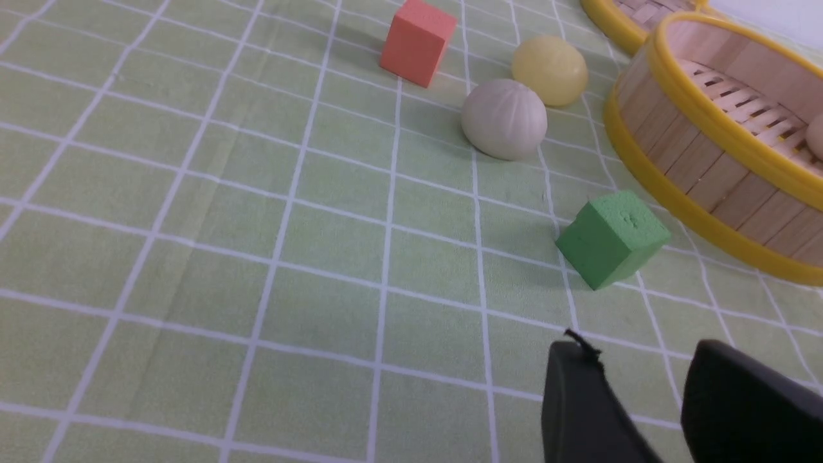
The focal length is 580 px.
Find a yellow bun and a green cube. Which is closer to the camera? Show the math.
Yellow bun: at (550, 69), depth ≈ 38.7 cm
Green cube: at (615, 235), depth ≈ 27.9 cm
Depths: 27.9 < 38.7
Closer: green cube
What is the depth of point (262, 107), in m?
0.308
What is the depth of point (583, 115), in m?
0.421
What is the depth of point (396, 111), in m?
0.346
